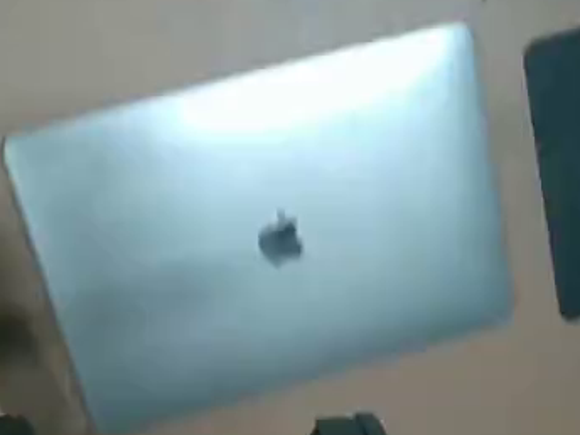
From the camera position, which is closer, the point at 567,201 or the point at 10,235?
the point at 10,235

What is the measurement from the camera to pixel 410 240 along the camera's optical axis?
0.458 metres

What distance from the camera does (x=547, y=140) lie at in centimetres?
47.1

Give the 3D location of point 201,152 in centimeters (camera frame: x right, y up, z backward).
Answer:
(-5.7, 4.1, -41.2)

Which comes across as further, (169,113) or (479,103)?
(479,103)

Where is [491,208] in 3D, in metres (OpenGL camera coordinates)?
(0.137, 0.006, -0.467)

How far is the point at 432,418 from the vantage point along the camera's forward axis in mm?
498

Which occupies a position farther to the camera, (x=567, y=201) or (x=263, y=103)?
(x=567, y=201)

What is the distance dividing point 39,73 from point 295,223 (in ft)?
0.618

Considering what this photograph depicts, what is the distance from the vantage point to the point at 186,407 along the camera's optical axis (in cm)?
44.7

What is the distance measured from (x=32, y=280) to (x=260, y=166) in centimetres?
16.6

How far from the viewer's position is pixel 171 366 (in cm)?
43.8

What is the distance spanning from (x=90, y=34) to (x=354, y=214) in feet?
0.675

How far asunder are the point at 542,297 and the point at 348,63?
227 millimetres

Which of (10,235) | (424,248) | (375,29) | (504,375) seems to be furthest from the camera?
(504,375)

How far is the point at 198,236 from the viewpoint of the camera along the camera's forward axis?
1.388 feet

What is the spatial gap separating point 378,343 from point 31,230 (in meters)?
0.249

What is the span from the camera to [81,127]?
39.1 centimetres

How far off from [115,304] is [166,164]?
0.099 m

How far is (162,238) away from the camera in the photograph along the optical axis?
1.371ft

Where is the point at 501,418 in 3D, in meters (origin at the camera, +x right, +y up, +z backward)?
(0.159, -0.153, -0.512)

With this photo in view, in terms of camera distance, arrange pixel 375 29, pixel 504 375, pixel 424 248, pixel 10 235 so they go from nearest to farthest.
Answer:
pixel 10 235, pixel 375 29, pixel 424 248, pixel 504 375

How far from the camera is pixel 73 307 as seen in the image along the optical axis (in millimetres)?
414
